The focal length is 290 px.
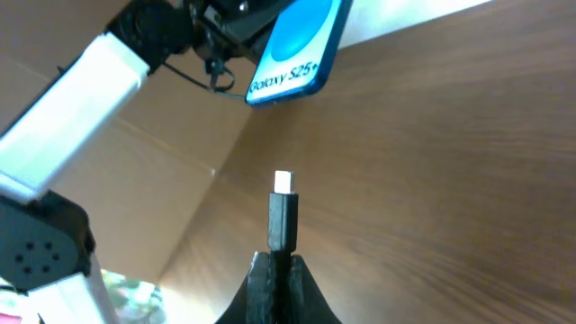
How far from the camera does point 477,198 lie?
1.030ft

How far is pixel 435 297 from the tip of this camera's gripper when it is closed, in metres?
0.276

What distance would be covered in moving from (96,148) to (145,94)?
203mm

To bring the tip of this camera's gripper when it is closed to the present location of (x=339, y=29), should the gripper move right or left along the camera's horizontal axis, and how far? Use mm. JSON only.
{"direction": "right", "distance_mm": 32}

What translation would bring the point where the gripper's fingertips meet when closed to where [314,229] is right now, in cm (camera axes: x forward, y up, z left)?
(39.4, -7.9, -4.9)

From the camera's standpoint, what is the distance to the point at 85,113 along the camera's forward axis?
0.942ft

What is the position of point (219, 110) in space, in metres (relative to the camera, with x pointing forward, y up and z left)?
(0.959, 0.166, 0.217)

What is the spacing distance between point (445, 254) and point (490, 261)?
0.042 meters

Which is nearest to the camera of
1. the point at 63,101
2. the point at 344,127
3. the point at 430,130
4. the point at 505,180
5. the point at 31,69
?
the point at 63,101

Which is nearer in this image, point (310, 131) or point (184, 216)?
point (310, 131)

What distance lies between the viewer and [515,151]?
30.8cm

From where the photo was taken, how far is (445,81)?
0.432 meters

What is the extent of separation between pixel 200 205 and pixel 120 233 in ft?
0.812

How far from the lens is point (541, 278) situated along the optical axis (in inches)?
9.59

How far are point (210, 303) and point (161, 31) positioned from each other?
545 mm

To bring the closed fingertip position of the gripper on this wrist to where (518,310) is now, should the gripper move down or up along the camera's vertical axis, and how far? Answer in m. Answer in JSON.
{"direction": "down", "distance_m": 0.092}

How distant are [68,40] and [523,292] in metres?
0.998

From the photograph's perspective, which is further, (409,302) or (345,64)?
(345,64)

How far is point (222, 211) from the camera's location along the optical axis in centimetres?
80.9

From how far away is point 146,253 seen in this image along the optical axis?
36.40 inches

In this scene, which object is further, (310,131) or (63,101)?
(310,131)

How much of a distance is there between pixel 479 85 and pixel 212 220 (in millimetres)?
698

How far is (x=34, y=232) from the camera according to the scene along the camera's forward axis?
0.888 ft

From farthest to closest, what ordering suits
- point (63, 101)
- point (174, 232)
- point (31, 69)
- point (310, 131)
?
point (174, 232) → point (31, 69) → point (310, 131) → point (63, 101)

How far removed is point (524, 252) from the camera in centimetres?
26.1

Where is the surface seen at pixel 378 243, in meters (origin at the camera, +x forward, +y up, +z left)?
(0.380, -0.108, -0.121)

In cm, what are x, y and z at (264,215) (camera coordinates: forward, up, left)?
(63.2, -11.8, 4.6)
